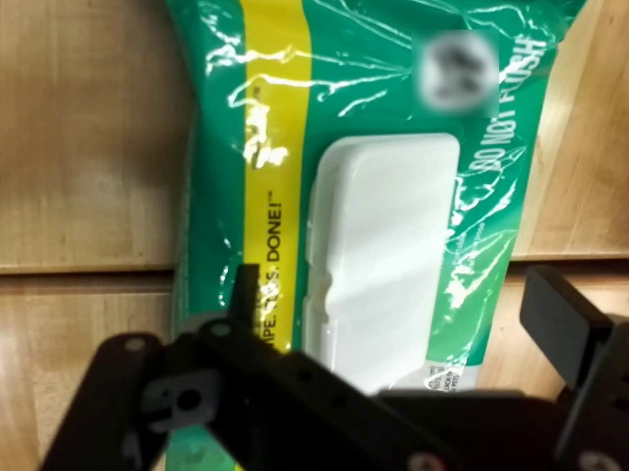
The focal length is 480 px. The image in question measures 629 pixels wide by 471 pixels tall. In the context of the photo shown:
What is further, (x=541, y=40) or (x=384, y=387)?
(x=384, y=387)

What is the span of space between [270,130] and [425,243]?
0.263 feet

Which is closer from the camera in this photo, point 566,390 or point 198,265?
point 198,265

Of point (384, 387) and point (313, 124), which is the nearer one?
point (313, 124)

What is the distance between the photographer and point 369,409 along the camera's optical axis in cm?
8.3

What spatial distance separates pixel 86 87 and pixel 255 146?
7.7 cm

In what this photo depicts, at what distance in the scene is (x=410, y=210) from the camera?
0.186 metres

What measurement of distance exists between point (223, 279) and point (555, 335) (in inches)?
4.33

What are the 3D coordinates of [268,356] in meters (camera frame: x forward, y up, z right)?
(0.104, -0.026, -0.010)

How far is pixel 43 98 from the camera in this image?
0.181 metres

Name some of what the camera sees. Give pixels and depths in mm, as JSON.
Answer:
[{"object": "pack", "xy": [214, 216], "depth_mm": 166}]

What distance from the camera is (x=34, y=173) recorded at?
19.0cm

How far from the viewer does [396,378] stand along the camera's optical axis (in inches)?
8.67

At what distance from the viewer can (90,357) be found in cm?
22.7

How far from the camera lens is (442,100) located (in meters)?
0.178

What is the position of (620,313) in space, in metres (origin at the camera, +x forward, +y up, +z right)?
(0.316, -0.051, 0.199)

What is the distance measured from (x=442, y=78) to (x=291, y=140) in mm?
61

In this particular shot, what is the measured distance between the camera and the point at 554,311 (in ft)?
0.468
